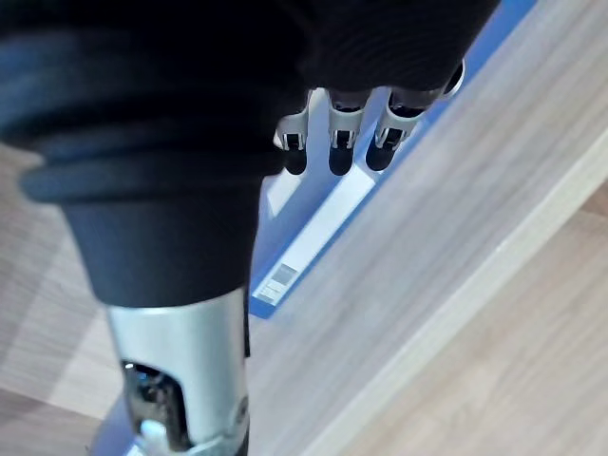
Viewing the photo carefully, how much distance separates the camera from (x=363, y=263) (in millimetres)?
222

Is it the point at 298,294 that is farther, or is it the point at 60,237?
the point at 60,237

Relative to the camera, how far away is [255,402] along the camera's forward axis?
0.860ft

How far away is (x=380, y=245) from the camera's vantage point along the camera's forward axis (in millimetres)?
214

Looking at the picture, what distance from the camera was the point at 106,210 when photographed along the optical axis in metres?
0.053

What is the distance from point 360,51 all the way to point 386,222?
16.9cm

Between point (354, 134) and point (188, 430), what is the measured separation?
5.97 inches

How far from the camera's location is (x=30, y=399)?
49.1 centimetres

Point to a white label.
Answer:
[323,223]

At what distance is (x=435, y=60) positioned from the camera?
0.236 ft

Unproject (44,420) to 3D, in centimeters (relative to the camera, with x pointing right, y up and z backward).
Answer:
(-43.2, -31.0, -47.3)

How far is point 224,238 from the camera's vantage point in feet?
0.192

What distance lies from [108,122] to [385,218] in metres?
0.205

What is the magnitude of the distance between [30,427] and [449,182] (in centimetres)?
68.8

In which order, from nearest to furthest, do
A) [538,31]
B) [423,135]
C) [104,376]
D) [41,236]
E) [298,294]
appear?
[538,31], [423,135], [298,294], [41,236], [104,376]

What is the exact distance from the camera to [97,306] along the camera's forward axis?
0.469 meters

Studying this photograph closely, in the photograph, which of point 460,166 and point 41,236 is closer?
point 460,166

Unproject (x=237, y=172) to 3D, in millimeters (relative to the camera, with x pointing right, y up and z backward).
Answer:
(-11, 13, -55)
